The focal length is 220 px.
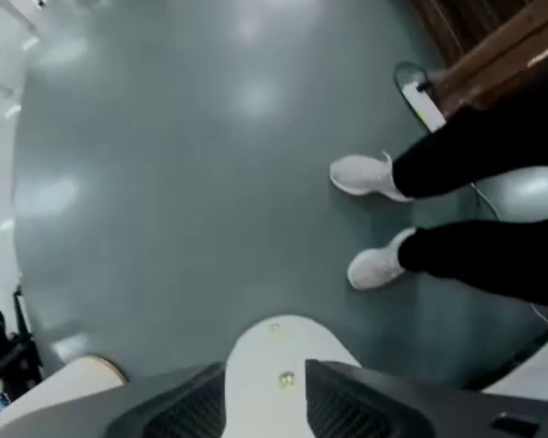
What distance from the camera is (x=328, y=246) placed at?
2.301 feet

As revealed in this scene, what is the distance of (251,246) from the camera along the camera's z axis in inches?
26.80

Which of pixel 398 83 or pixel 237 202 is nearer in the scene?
pixel 237 202

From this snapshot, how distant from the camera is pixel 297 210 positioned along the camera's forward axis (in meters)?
0.708

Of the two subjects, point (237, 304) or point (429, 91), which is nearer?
point (237, 304)

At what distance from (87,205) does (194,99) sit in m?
0.524

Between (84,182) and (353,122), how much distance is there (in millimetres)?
974

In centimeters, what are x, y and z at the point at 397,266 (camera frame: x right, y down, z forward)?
(37.5, 13.5, 61.6)

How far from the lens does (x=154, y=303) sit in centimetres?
62.6

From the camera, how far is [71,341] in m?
0.570

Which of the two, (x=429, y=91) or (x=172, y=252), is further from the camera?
(x=429, y=91)

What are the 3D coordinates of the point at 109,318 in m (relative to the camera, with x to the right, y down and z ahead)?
(-0.570, 0.325, 0.601)

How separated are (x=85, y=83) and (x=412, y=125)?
130.2 cm

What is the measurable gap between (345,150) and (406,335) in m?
0.693

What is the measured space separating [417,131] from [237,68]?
0.715 meters

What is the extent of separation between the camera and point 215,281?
25.81 inches

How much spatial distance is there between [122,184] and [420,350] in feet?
4.038

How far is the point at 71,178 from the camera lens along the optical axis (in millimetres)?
641

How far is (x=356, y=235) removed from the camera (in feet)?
2.344

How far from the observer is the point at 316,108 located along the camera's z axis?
0.756 metres

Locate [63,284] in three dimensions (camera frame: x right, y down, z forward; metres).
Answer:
(-0.770, 0.210, 0.595)
